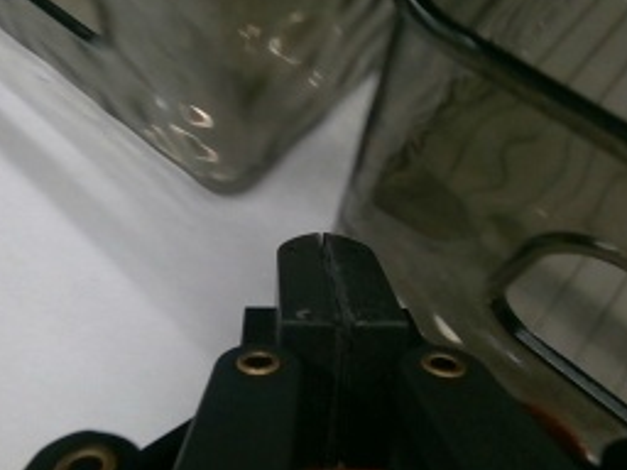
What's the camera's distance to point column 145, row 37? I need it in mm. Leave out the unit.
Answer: 103
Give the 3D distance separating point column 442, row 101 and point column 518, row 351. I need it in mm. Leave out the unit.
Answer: 53
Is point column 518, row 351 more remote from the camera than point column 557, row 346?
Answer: nope
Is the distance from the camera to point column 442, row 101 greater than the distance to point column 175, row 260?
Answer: nope
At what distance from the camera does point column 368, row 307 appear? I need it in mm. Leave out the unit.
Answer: 77
